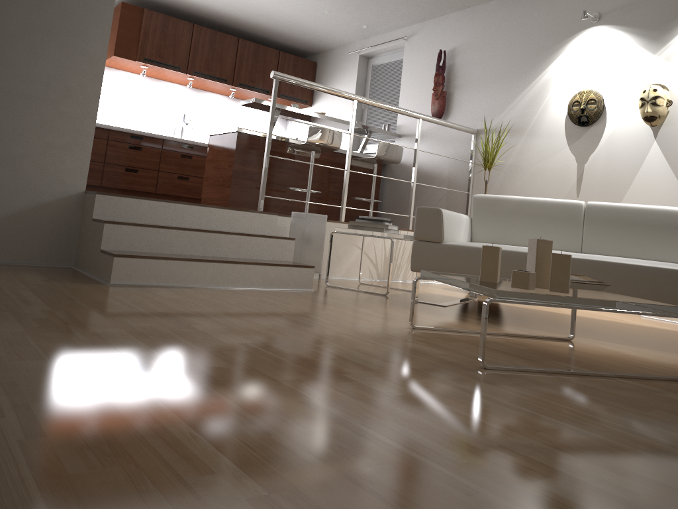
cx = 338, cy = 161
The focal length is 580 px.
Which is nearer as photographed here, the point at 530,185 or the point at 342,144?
the point at 530,185

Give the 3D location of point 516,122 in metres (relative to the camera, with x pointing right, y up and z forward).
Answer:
(1.63, 0.36, 5.32)

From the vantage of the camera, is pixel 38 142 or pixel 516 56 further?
pixel 516 56

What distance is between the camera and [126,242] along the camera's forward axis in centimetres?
312

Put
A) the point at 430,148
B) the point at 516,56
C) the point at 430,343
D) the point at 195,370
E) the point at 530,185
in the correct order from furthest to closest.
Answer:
the point at 430,148, the point at 516,56, the point at 530,185, the point at 430,343, the point at 195,370

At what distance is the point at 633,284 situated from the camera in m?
2.90

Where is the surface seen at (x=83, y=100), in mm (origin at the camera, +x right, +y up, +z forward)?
(-1532, 367, 3480)

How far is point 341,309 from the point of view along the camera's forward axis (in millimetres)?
2841

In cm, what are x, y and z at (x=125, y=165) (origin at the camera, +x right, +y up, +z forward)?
(-240, -4, 653)

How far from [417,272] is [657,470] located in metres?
2.48

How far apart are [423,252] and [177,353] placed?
6.74 feet

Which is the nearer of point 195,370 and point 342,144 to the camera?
point 195,370

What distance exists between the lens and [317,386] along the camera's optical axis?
1.43 metres

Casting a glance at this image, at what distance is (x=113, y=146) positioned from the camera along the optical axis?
254 inches

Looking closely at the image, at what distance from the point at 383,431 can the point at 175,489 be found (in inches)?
18.4

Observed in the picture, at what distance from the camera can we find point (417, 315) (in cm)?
293

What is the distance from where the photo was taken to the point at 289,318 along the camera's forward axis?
7.91 ft

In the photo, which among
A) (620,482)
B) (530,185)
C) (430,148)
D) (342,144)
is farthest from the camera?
(342,144)

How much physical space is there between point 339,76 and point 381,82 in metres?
0.71

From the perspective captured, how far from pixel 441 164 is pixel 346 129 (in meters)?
1.12

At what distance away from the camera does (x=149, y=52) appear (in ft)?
22.1

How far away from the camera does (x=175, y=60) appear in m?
6.91

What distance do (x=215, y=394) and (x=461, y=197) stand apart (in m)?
4.67
